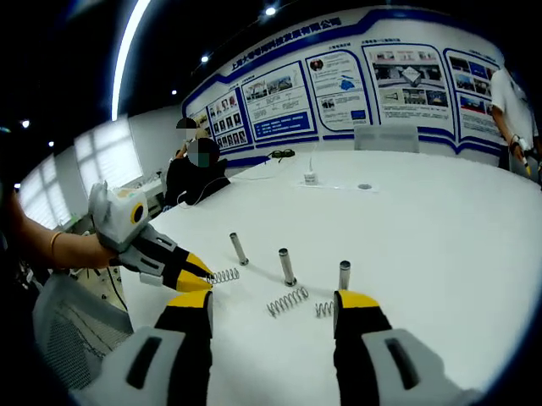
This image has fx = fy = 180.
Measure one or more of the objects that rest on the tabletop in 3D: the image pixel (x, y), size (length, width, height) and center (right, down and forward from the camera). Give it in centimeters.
1. metal pin: [345, 266], [1.1, 0.7, 5.7], [8.0, 8.9, 17.0] cm
2. metal pin: [290, 279], [1.3, 0.9, 5.6], [2.1, 8.5, 21.4] cm

